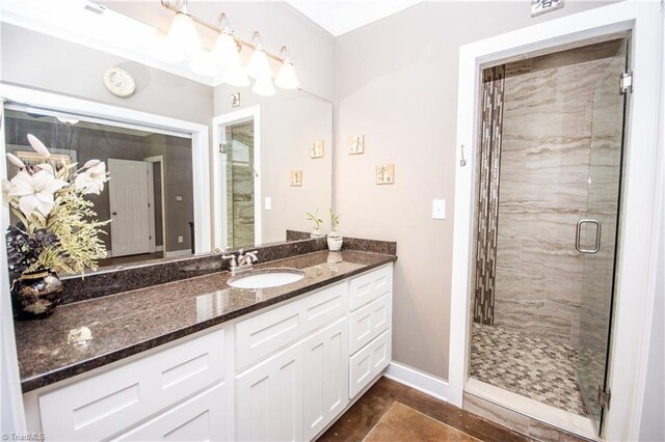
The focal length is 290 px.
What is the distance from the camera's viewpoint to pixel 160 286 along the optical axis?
50.9 inches

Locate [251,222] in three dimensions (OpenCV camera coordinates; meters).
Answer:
(-0.50, 0.01, 1.82)

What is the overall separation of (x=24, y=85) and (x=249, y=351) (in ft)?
3.94

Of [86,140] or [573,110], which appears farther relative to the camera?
[573,110]

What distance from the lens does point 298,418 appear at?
1336mm

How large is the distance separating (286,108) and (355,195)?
30.7 inches

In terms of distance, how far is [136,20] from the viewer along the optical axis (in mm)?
1240

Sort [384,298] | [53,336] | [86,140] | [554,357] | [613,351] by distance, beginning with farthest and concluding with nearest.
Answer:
[554,357], [384,298], [613,351], [86,140], [53,336]

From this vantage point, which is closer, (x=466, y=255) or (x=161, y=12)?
(x=161, y=12)

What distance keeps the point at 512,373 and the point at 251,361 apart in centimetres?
193

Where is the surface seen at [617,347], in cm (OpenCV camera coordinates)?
(132, 58, 136)

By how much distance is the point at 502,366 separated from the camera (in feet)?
7.10

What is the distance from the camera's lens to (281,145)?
79.7 inches

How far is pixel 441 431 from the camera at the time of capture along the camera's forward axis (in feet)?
5.32

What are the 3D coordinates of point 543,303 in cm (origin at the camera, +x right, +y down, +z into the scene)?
(191, 75, 265)

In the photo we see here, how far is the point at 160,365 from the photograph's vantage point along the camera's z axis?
33.9 inches

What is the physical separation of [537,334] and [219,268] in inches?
111

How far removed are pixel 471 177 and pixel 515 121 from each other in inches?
58.7

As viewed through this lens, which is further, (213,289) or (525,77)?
(525,77)

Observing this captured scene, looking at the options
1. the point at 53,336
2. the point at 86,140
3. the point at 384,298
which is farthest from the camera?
the point at 384,298

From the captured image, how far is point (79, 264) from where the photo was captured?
0.99 m

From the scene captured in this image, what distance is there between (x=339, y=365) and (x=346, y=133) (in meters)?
1.57

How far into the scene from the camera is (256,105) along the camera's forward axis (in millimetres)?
1779
